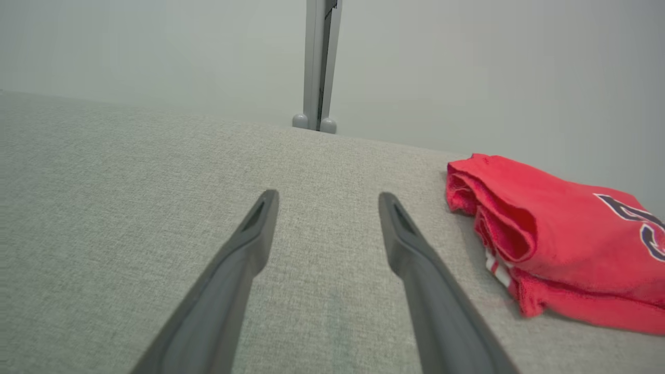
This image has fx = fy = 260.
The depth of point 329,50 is 51.3 centimetres.
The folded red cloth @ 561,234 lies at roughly 16.2 centimetres from the camera.
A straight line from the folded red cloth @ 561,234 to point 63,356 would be 29.6 centimetres long.
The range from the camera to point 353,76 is 53.8 centimetres.
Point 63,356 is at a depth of 11.8 centimetres.
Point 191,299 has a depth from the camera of 6.2 centimetres.
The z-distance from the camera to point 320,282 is 16.2 centimetres.
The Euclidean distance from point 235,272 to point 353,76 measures 53.8 centimetres.
